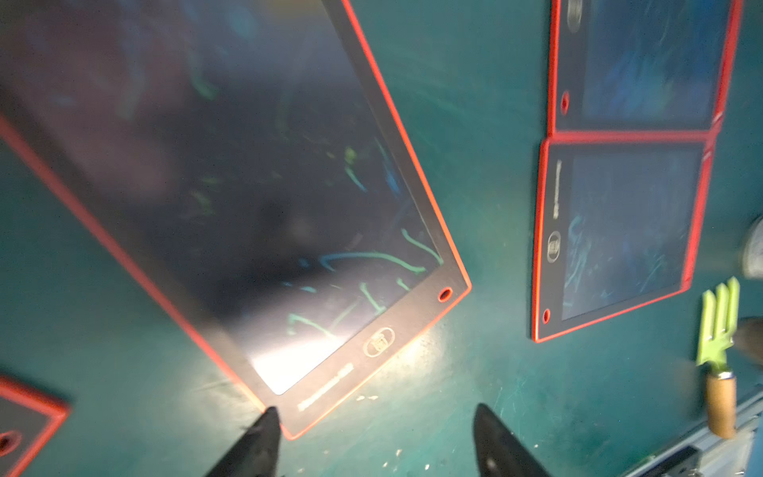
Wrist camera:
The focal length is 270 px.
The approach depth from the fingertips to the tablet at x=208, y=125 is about 66 mm.
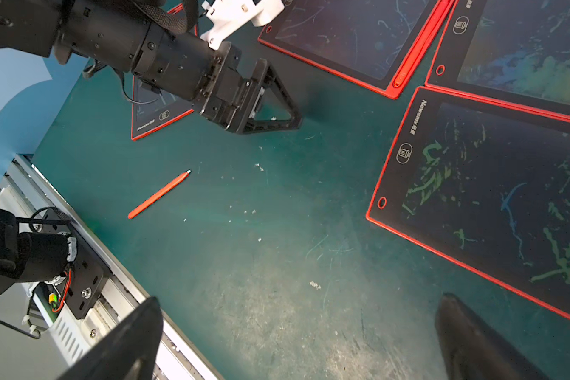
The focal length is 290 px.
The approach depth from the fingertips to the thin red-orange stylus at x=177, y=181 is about 286 mm.
